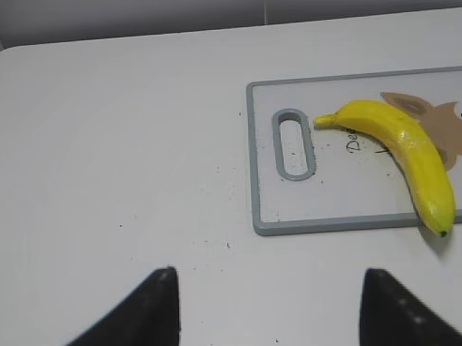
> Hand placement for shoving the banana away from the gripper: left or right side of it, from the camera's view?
Left.
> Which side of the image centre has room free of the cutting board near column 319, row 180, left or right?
Left.
